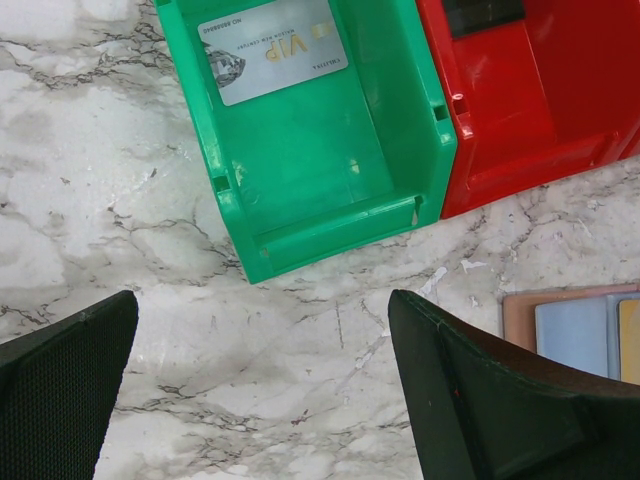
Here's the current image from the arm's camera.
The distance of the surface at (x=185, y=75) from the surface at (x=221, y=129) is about 8 cm.
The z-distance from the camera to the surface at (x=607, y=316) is 31 cm.
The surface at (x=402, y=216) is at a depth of 26 cm.
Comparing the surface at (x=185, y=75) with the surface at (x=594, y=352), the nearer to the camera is the surface at (x=185, y=75).
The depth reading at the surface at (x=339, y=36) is 29 cm.
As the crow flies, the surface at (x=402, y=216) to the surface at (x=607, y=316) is 17 cm.
